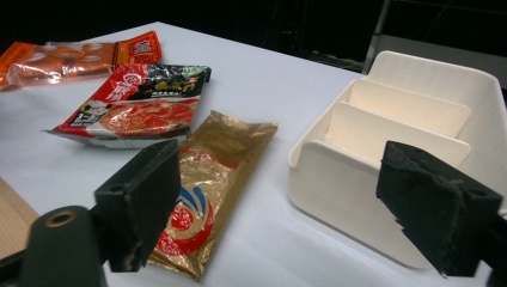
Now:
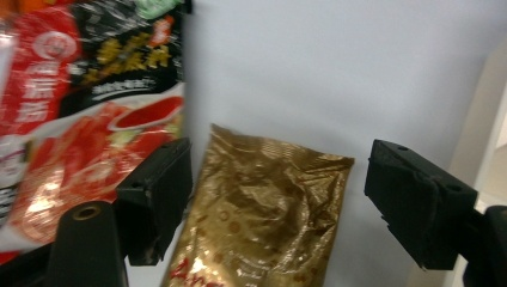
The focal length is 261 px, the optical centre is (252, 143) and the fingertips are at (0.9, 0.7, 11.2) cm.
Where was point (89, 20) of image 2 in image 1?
[154, 72]
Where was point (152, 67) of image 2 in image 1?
[185, 89]
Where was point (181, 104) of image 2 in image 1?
[197, 101]
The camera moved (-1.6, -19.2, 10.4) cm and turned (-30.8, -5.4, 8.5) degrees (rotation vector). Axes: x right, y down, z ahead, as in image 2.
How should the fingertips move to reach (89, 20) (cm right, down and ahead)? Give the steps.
Same point in image 1: (154, 72)
Lens distortion: small
Corrected for the turn = (154, 72) rotated by (30.8, 5.4, -8.5) degrees = (128, -97)
Shift in y = -97 - 20 = -117 px
Pixels from centre = -97 - 143 = -240 px
Depth = (focal length * move down - pixels from centre * move ahead) / shift = (261 * (-19.2) - (-240) * 10.4) / (-117) = (-5011.2 - (-2496)) / (-117) = -2515.2 / (-117) = 21.5 cm
Right of the camera ≈ -13.7 cm
Down from the camera ≈ -10.2 cm
From the fingertips = (right, down, depth) - fingertips = (-13.7, -10.2, 21.5) - (0.9, 0.7, 11.2) = (-14.6, -10.9, 10.3) cm
Would the fingertips close on that exact spot? no
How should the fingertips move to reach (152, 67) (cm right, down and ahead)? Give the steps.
Same point in image 1: (185, 89)
Lens distortion: small
Corrected for the turn = (185, 89) rotated by (30.8, 5.4, -8.5) degrees = (173, -77)
Shift in y = -77 - 67 = -144 px
Pixels from centre = -77 - 143 = -220 px
Depth = (focal length * move down - pixels from centre * move ahead) / shift = (261 * (-19.2) - (-220) * 10.4) / (-144) = (-5011.2 - (-2288)) / (-144) = -2723.2 / (-144) = 18.9 cm
Right of the camera = (x - centre x) * depth / focal length = (152 - 252) * 18.9 / 261 = -7.2 cm
Down from the camera = (y - centre y) * depth / focal length = (67 - 143) * 18.9 / 261 = -5.5 cm
From the fingertips = (right, down, depth) - fingertips = (-7.2, -5.5, 18.9) - (0.9, 0.7, 11.2) = (-8.1, -6.2, 7.7) cm
Would the fingertips close on that exact spot? no
